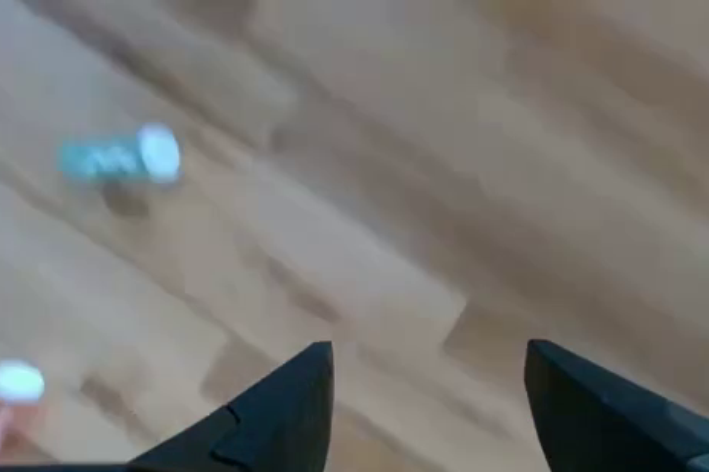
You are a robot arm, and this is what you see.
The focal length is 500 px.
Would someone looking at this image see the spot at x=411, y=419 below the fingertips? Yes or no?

Yes.

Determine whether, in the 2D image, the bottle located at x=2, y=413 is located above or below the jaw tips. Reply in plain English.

The bottle located at x=2, y=413 appears below the jaw tips in the 2D image.

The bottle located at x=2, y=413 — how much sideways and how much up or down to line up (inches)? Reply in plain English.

About 9.7 inches to the left and 5.0 inches down.

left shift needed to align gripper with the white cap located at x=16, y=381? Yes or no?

Yes

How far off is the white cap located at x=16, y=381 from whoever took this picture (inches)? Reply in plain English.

It's 11.3 inches away.

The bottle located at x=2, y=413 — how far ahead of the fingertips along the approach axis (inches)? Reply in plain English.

6.0 inches or so.

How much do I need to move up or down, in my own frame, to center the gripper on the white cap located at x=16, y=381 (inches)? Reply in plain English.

4.0 inches down in the tool frame.

